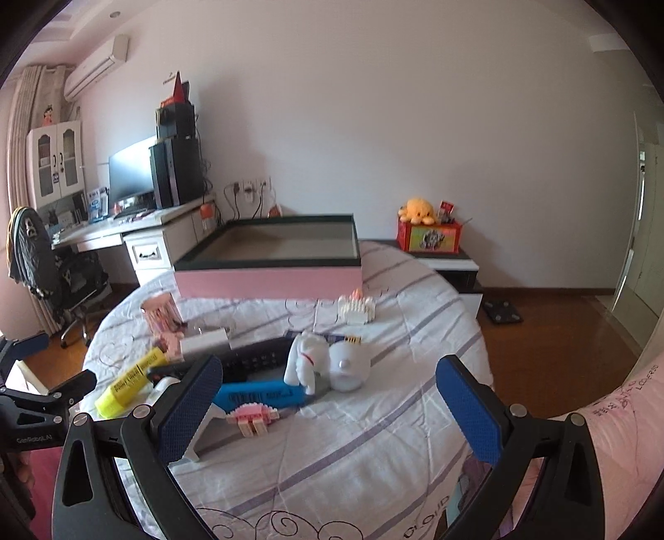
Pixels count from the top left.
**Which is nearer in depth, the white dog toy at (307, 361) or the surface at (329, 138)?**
the white dog toy at (307, 361)

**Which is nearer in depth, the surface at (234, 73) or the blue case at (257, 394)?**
the blue case at (257, 394)

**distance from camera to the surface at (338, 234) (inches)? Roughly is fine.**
21 in

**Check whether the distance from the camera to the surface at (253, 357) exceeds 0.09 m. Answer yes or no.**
yes

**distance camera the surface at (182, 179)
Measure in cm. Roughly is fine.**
111 cm

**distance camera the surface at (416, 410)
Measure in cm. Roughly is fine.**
18 cm

